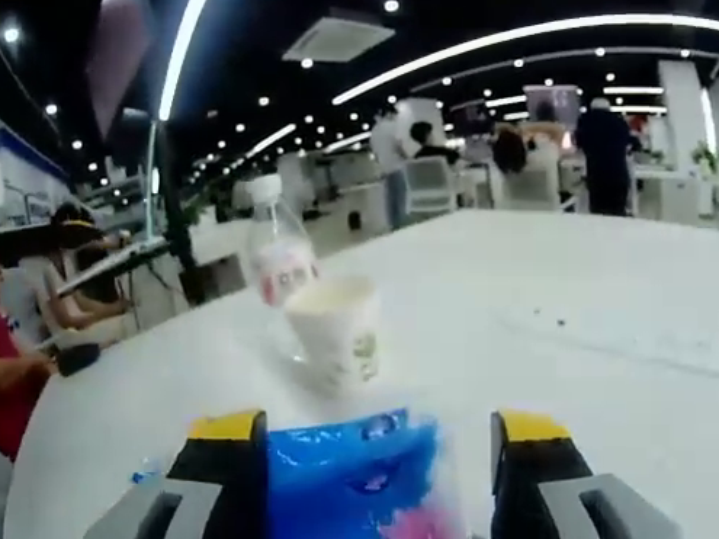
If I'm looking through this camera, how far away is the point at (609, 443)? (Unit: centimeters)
Around 11cm
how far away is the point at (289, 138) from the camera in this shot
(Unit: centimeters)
Around 470cm
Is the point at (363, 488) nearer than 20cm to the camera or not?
Yep
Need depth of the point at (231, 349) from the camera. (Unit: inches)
Around 13in
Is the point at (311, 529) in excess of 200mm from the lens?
Nope
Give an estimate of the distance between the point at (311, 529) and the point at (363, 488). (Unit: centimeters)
Around 3cm
